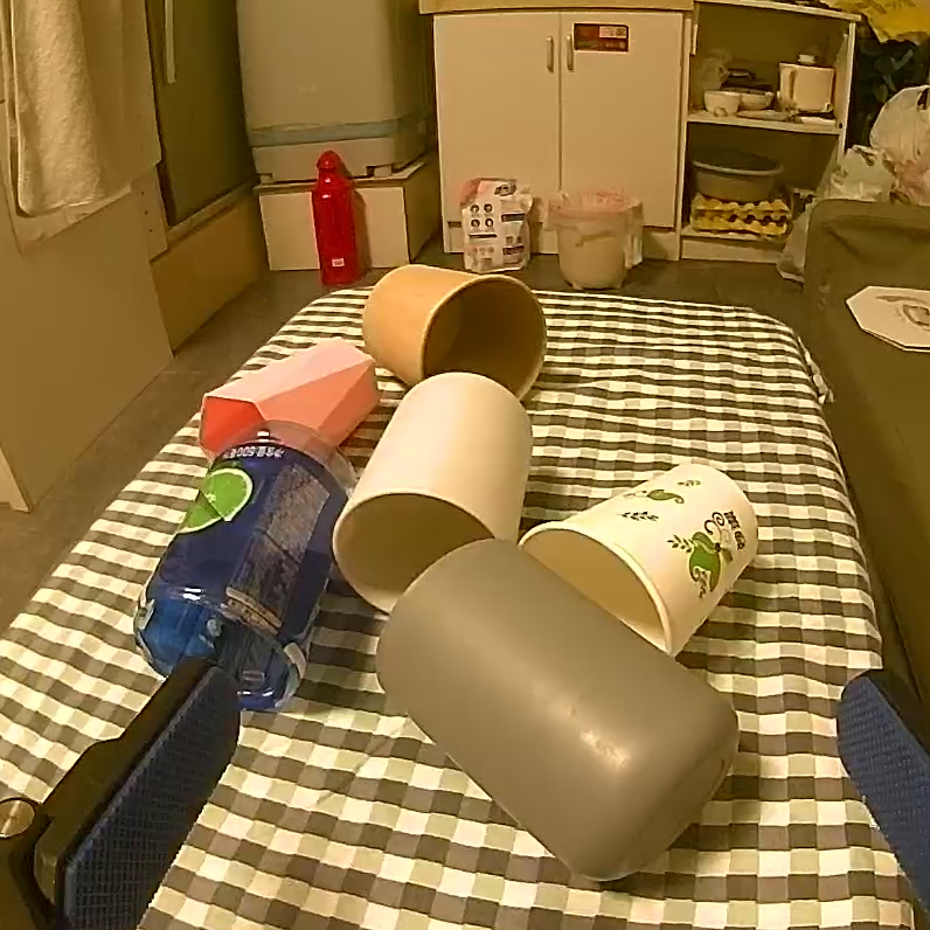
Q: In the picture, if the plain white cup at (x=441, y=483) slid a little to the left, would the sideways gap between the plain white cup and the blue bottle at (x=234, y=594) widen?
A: no
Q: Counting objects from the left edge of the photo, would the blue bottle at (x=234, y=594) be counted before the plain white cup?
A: yes
